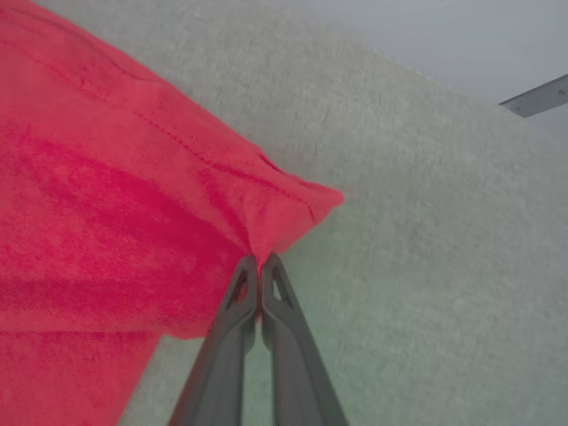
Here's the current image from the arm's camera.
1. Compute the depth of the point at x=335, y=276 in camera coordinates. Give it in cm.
Approximately 16.9 cm
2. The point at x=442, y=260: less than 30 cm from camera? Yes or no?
Yes
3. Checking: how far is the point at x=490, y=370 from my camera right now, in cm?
Approximately 18.9 cm
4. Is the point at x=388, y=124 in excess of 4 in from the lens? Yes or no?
Yes
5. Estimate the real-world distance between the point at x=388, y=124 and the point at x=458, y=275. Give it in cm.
Approximately 10.0 cm
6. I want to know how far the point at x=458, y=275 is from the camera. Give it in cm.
Approximately 18.6 cm
